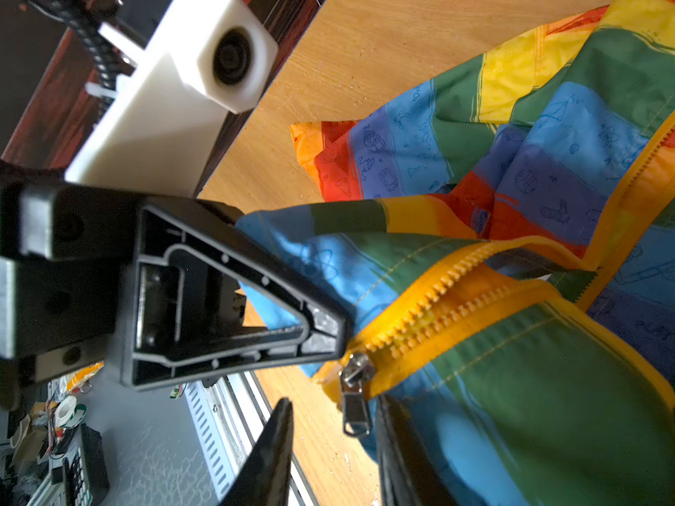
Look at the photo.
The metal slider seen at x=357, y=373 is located 1.8 centimeters from the end effector's fingertips.
